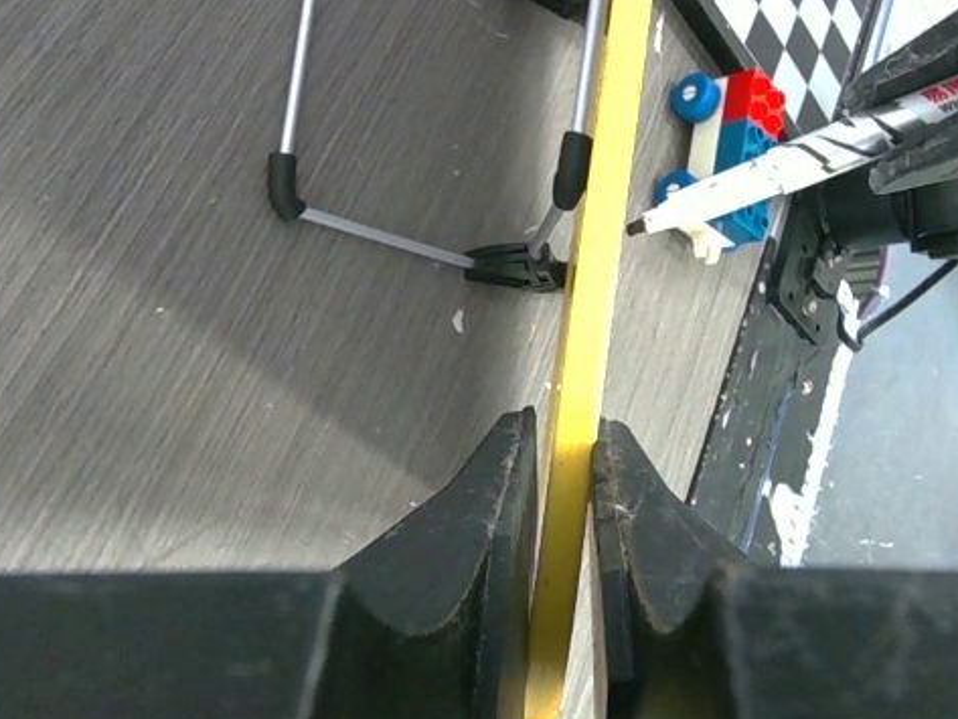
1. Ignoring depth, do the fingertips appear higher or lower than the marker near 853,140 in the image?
lower
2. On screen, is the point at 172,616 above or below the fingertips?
below
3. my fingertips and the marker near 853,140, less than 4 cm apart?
no
